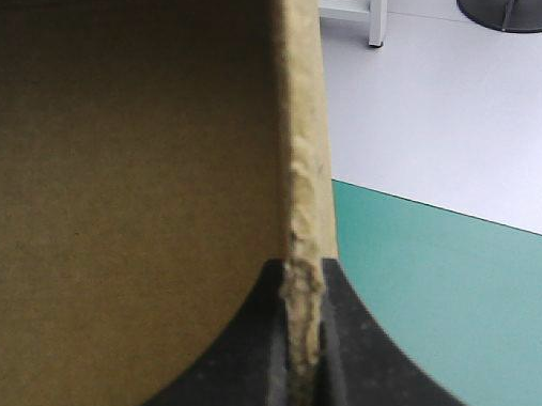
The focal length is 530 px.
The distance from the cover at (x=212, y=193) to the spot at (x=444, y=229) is 45.7 centimeters.
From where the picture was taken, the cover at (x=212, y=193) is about 20.5 centimeters away.
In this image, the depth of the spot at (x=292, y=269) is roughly 9.4 centimeters.
